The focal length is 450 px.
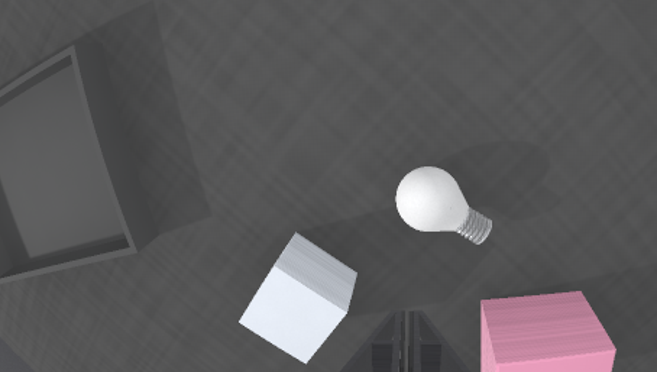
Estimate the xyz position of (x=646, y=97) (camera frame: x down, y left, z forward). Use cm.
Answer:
(-4.1, -13.2, 15.5)

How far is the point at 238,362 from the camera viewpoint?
23.3 centimetres

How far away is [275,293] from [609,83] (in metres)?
0.16

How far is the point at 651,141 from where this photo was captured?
0.522 feet

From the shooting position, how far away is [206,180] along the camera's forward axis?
0.668ft

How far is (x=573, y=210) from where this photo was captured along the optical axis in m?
0.17

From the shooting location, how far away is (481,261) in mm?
190

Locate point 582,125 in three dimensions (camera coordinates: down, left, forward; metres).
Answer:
(-0.027, -0.104, 0.165)

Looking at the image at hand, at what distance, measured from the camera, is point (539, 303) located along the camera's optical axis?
0.18m

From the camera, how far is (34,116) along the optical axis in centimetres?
21.0

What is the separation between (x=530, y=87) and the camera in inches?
6.51

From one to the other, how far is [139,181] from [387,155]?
0.12m

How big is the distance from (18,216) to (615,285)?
33.4 cm

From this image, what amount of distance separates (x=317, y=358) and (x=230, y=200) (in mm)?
92
